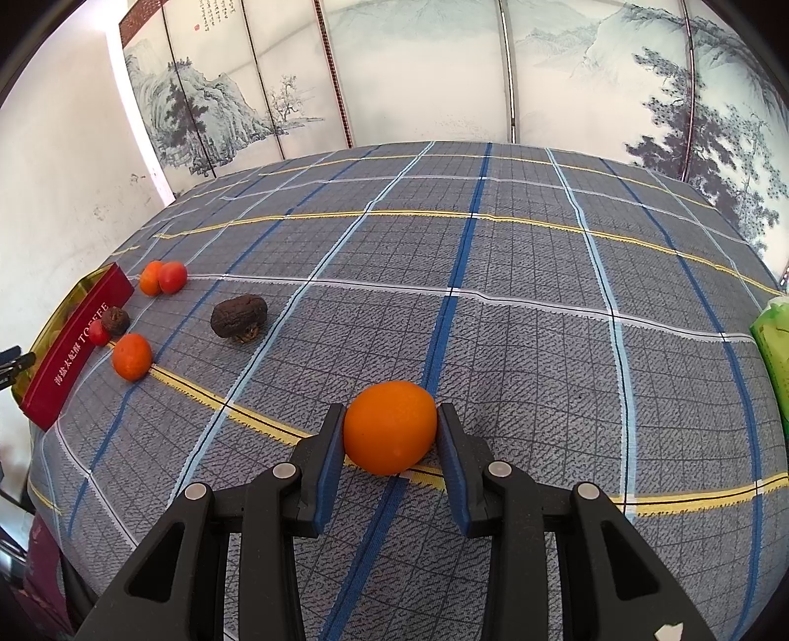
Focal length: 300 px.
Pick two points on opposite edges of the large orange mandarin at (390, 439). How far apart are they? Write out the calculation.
Physical size ≈ 3.6 cm
Endpoints: (390, 381), (390, 475)
Size in pixels = 475 − 381 = 94 px
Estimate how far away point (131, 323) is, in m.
0.24
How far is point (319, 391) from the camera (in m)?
0.15
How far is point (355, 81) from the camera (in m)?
0.65
